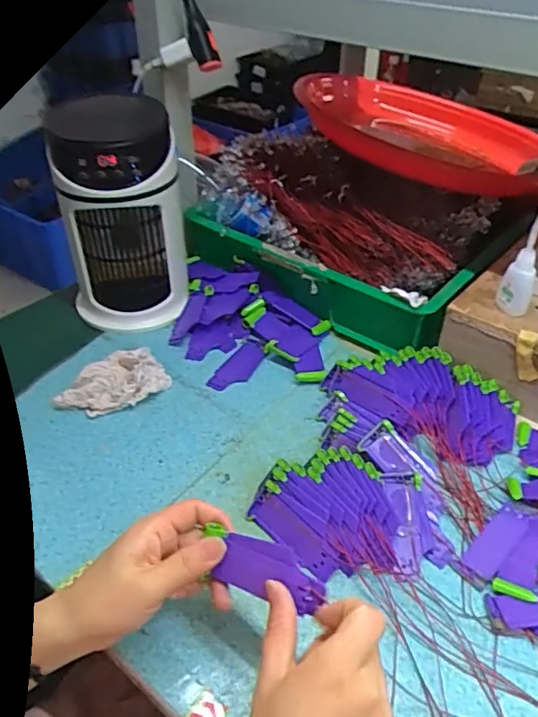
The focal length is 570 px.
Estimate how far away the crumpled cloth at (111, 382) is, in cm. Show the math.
Edges: (55, 408), (157, 360)
Actual span ≈ 11.8 cm
Apparent span = √((157 − 55)² + (408 − 360)²) = 113 px
Depth = focal length × actual span ÷ apparent span = 570 × 11.8 ÷ 113 = 59.5 cm
